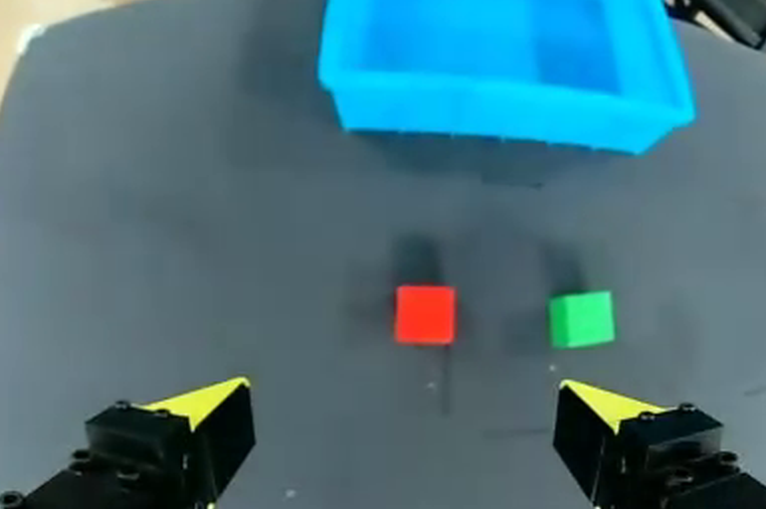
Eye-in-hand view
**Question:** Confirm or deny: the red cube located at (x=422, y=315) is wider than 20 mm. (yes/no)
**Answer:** yes

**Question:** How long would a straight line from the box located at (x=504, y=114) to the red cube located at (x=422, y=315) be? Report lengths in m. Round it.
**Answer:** 0.13

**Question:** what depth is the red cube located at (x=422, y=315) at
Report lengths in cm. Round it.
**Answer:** 23

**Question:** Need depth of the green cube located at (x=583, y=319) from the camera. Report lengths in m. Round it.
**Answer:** 0.23

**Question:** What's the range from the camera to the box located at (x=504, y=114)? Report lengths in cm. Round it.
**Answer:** 24

